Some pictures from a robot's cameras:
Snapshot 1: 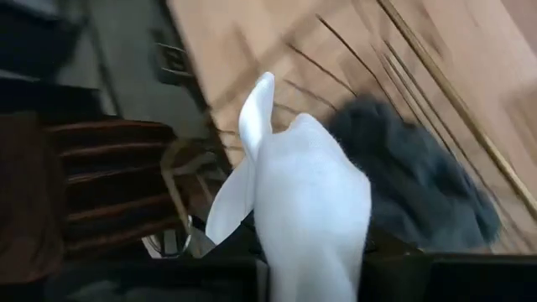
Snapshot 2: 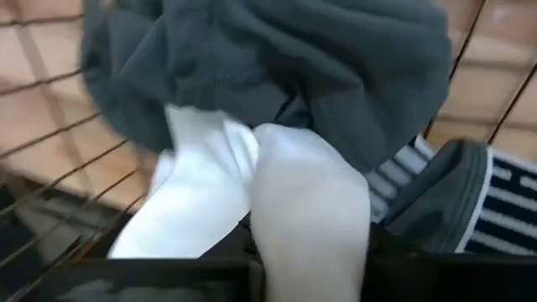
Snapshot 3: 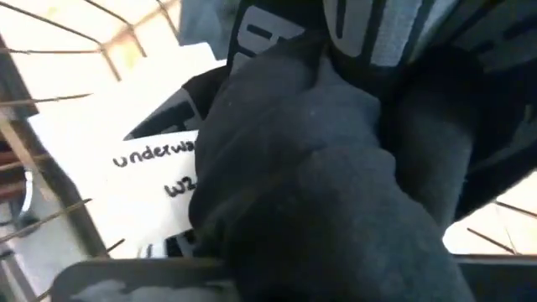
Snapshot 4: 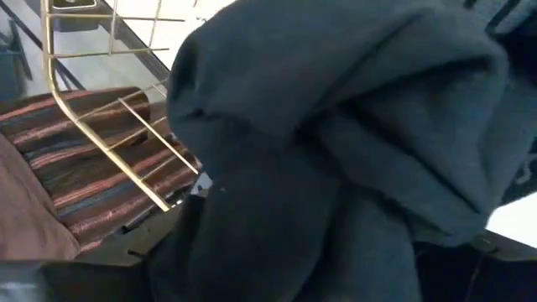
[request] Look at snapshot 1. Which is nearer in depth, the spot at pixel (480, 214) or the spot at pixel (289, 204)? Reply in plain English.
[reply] Closer: the spot at pixel (289, 204)
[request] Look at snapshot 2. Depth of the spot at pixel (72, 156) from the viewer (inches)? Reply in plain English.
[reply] Its depth is about 8.5 inches.
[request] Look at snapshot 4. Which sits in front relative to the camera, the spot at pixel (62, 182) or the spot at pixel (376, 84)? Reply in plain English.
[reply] The spot at pixel (376, 84) is in front.
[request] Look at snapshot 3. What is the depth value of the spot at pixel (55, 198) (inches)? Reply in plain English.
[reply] I'd say 8.6 inches.
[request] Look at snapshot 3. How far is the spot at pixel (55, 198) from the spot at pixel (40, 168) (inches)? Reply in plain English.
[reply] It comes to 1.0 inches.
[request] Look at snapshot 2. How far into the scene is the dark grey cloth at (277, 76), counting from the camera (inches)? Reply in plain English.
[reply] Its depth is about 3.7 inches.
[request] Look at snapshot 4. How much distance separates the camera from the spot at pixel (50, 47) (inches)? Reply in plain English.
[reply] The depth is 6.2 inches.
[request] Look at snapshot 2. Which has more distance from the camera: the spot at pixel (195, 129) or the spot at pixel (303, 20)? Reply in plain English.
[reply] Farther: the spot at pixel (195, 129)
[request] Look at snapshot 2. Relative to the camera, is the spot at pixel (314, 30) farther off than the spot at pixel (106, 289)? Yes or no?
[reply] Yes
